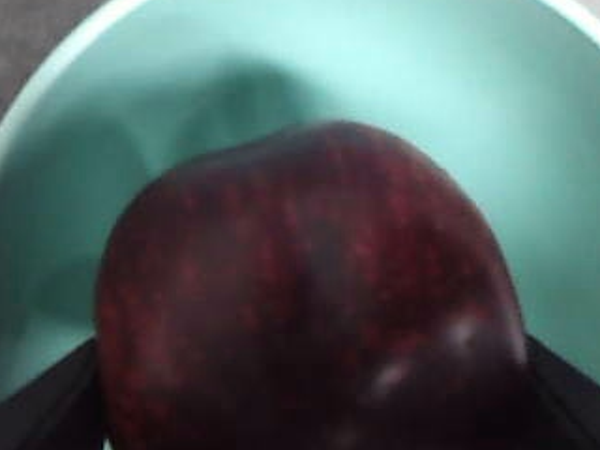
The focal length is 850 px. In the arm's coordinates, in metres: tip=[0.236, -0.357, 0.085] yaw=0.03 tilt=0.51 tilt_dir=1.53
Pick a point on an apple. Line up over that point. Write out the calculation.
Apple: at (310, 342)
Where the gripper would land: (317, 359)
Gap right in the picture ≈ -0.002 m
Gap up in the picture ≈ 0.005 m
Picture right, in the arm's axes = (cos(yaw), sin(yaw)) = (cos(0.03), sin(0.03)) = (1.000, 0.030)
Picture up, in the arm's axes = (-sin(yaw), cos(yaw)) = (-0.030, 1.000)
Move = gap right × picture right + gap up × picture up = -0.002 × (1.000, 0.030) + 0.005 × (-0.030, 1.000) = (-0.002, 0.005) m
New position = tip + move = (0.236, -0.357) + (-0.002, 0.005) = (0.234, -0.352) m
Distance to move = √((-0.002)² + 0.005²) = 0.005 m
Lined up to begin with (within 0.02 m)? 0.005 < 0.02, so yes
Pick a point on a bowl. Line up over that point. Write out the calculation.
Bowl: at (402, 30)
Where the gripper would land: (317, 359)
Gap right in the picture ≈ 0.017 m
Gap up in the picture ≈ 0.057 m
Picture right, in the arm's axes = (cos(yaw), sin(yaw)) = (cos(0.03), sin(0.03)) = (1.000, 0.030)
Picture up, in the arm's axes = (-sin(yaw), cos(yaw)) = (-0.030, 1.000)
Move = gap right × picture right + gap up × picture up = 0.017 × (1.000, 0.030) + 0.057 × (-0.030, 1.000) = (0.015, 0.058) m
New position = tip + move = (0.236, -0.357) + (0.015, 0.058) = (0.251, -0.299) m
Distance to move = √(0.015² + 0.058²) = 0.060 m
Lined up to begin with (within 0.02 m)? 0.060 ≥ 0.02, so no
